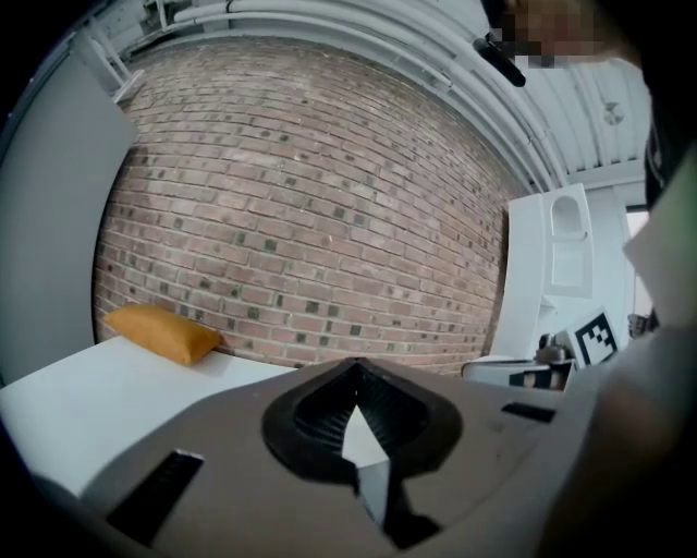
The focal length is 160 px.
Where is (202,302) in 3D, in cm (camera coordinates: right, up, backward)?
(-50.7, -7.9, -44.8)

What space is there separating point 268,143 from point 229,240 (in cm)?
39.5

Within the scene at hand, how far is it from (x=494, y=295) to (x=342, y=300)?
1066mm

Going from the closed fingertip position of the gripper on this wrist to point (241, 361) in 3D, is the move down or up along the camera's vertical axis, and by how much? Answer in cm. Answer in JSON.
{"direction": "down", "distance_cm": 22.7}

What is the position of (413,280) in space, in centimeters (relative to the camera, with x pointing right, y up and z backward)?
(27.1, -0.6, -68.2)

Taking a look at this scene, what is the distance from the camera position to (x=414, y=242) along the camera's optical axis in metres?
0.675

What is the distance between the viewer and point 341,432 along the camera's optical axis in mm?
74

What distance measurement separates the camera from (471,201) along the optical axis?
793 mm

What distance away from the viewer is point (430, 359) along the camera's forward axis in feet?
2.447

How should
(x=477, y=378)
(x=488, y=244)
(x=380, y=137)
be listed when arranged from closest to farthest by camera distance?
(x=477, y=378) → (x=380, y=137) → (x=488, y=244)

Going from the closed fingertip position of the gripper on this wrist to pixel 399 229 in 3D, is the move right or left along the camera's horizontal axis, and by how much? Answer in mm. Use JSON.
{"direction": "right", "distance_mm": 193}

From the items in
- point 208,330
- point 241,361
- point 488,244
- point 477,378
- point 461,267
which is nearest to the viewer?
point 477,378

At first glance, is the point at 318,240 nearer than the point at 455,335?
Yes

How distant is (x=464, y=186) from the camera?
2.544 ft

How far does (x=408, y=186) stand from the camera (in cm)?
65.7

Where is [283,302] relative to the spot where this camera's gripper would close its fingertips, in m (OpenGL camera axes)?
(-0.234, -0.025, -0.422)

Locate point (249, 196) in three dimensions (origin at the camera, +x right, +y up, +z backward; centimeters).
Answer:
(-34.4, 28.3, -47.7)

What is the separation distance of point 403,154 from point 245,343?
1.032 meters

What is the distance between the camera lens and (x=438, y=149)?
28.03 inches

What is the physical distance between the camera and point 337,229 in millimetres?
573

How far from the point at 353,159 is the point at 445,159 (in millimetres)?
582

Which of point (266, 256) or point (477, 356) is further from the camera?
point (477, 356)

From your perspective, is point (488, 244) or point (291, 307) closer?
point (291, 307)

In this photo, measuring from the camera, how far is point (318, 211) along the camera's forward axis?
550mm

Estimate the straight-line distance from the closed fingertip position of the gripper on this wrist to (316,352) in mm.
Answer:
530

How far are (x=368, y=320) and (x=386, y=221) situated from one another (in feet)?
1.312

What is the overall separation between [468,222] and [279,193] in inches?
37.70
